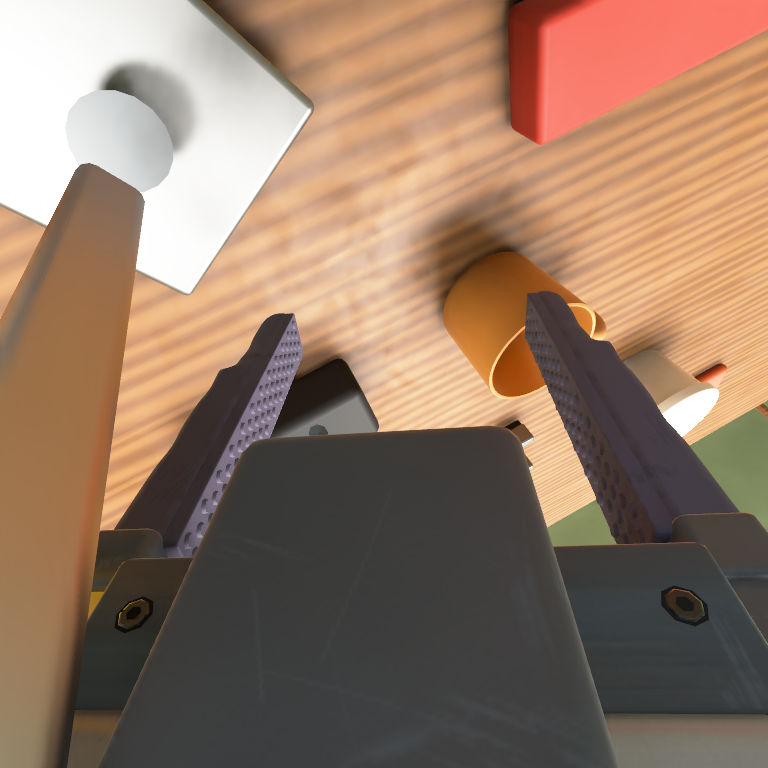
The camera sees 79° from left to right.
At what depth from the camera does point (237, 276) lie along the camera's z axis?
21.7 cm

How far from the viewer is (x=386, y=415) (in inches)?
13.63

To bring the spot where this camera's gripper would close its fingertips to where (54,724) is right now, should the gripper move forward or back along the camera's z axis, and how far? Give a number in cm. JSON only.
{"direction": "back", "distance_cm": 13.6}

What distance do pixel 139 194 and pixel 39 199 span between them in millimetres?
80

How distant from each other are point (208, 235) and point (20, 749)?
6.88 inches

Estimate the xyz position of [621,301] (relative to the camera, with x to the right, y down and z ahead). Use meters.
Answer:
(0.191, -0.066, 0.373)

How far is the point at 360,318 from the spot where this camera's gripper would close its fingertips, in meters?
0.104

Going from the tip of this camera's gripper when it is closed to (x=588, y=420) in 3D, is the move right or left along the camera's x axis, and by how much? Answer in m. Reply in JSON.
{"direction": "right", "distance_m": 0.036}

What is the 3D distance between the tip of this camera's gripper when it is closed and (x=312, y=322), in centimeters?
10.1

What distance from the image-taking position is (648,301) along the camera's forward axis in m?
0.391

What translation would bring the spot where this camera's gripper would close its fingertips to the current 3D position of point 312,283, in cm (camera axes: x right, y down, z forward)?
(-4.6, -3.0, 7.0)

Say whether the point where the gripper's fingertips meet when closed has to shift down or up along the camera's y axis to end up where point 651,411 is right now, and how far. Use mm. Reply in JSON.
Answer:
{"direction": "down", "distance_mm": 27}

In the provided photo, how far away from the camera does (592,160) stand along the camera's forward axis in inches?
10.18

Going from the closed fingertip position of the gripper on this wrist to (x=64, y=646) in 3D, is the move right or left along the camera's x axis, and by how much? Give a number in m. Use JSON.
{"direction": "left", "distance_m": 0.033}

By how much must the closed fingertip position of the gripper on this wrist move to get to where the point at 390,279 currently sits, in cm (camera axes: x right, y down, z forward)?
(-0.6, -3.6, 9.0)

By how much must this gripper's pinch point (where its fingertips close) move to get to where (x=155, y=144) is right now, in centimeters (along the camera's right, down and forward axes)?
(-7.8, -5.1, -2.6)

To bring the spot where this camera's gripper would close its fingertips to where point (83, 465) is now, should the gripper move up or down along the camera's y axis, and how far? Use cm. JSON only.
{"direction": "down", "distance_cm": 3.0}

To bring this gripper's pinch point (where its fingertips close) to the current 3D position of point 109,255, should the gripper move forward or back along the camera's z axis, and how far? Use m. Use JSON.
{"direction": "back", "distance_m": 0.090}

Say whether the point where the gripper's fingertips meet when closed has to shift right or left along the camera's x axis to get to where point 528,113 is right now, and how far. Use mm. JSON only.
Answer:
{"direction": "right", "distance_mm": 54}
